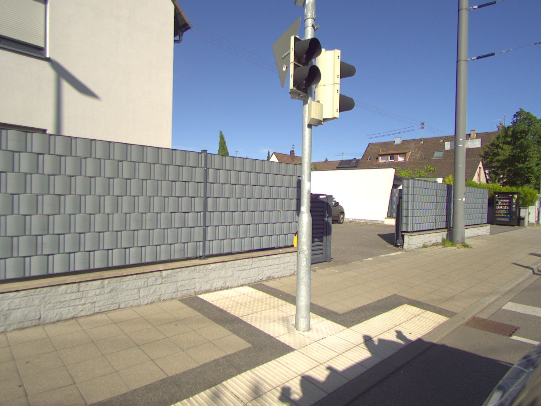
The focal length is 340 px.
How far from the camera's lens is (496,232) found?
14.9m

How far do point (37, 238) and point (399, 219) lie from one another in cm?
916

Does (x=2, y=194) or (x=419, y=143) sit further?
(x=419, y=143)

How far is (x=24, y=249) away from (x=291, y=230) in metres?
3.93

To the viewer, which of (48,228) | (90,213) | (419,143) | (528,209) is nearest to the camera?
(48,228)

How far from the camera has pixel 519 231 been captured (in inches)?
639

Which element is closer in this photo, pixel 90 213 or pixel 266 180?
pixel 90 213

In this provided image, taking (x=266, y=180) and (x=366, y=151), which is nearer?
(x=266, y=180)

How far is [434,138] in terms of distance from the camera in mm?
50622

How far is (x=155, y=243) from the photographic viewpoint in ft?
13.6

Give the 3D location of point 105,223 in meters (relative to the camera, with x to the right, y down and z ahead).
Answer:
(-1.88, 0.23, 3.75)

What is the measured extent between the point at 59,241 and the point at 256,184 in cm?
287

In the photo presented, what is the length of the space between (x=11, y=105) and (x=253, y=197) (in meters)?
5.89

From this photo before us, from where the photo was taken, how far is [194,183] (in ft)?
15.0

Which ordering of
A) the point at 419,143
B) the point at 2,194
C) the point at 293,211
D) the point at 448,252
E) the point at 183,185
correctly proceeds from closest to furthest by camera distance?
1. the point at 2,194
2. the point at 183,185
3. the point at 293,211
4. the point at 448,252
5. the point at 419,143

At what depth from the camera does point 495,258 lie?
8615 mm

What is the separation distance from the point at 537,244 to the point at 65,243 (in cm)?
1387

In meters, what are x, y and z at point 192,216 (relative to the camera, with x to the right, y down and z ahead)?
(-1.07, 0.17, 4.58)

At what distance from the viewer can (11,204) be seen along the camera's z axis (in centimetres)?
315

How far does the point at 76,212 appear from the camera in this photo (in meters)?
3.50

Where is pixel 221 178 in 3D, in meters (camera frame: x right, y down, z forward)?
(-0.71, -0.35, 4.86)

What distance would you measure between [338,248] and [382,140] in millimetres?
51747

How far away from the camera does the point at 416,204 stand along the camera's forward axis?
380 inches
